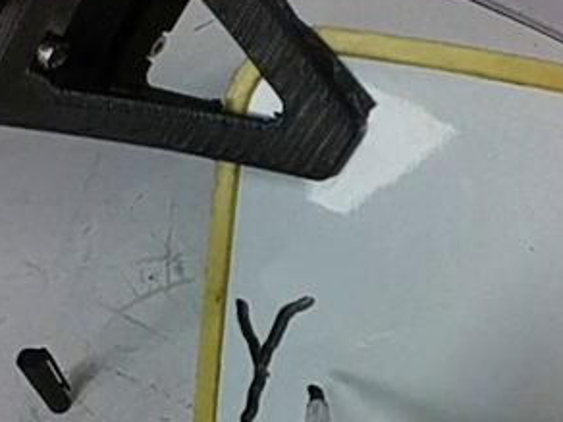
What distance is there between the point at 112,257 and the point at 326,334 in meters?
0.24

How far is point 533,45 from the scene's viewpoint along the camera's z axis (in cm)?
50.6

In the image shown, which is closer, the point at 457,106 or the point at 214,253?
the point at 457,106

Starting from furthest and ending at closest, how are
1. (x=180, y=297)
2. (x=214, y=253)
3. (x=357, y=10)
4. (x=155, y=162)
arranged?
(x=357, y=10) → (x=155, y=162) → (x=180, y=297) → (x=214, y=253)

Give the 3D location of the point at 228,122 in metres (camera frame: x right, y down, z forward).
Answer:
(-0.010, -0.017, 0.130)

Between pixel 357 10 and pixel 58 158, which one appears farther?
pixel 357 10

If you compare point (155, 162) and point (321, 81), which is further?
point (155, 162)

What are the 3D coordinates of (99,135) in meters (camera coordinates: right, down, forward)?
(-0.037, -0.016, 0.133)

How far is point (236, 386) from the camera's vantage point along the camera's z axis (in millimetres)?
145

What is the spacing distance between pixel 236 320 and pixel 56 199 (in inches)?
11.22

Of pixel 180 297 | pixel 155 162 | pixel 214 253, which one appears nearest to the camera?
pixel 214 253

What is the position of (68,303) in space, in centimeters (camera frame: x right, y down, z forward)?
(-11.3, 4.7, 33.7)

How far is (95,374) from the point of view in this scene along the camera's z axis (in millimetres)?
304

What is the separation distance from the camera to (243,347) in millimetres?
143

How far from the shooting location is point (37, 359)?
268mm

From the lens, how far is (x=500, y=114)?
118 mm

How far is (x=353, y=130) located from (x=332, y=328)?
0.135ft

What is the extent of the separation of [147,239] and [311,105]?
256mm

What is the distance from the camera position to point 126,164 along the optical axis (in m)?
0.41

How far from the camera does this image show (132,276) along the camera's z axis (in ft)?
1.14

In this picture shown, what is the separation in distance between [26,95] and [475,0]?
1.831 ft

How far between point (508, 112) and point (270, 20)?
4.7cm

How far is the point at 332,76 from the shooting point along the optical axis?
12.6 centimetres
